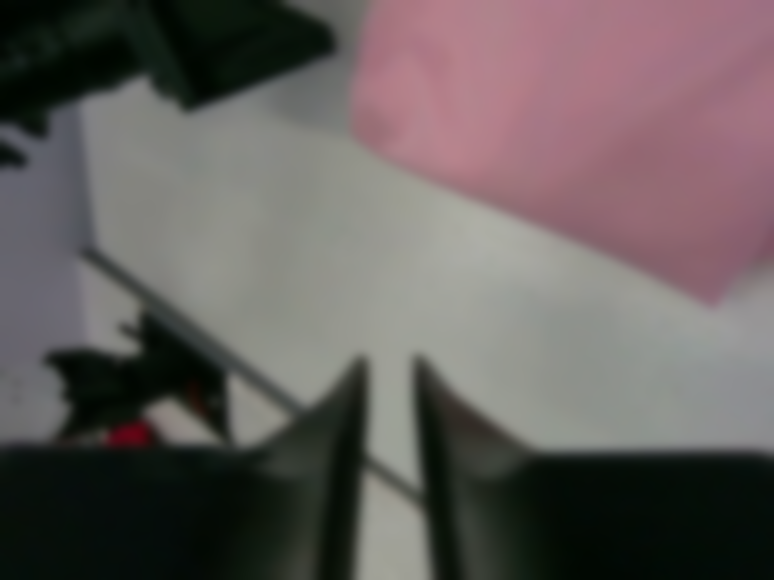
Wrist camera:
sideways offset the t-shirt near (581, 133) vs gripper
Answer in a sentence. The sideways correction needed to align the end effector with the t-shirt near (581, 133) is 3.3 inches right.
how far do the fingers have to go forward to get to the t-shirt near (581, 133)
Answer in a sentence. For the fingertips to be even with the t-shirt near (581, 133), the arm must advance 4.4 inches.
